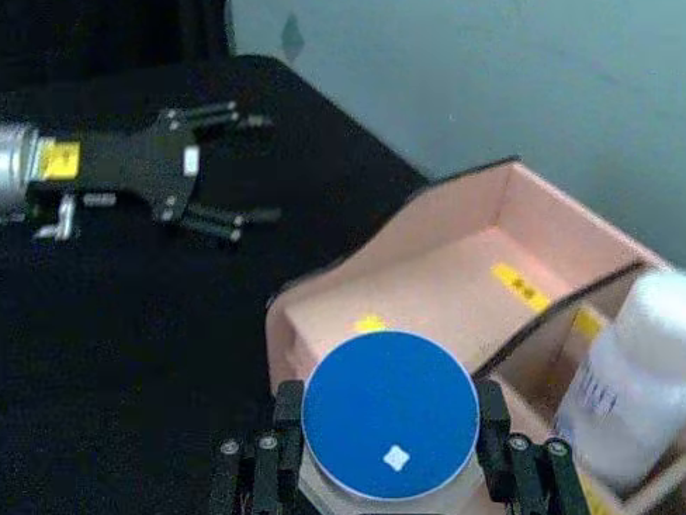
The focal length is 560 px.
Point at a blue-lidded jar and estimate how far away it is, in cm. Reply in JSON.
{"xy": [391, 414], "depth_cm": 14.8}
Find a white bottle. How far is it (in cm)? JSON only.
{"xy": [641, 374], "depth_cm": 20.7}
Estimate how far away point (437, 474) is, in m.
0.140
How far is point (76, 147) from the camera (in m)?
0.342
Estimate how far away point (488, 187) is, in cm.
37.6
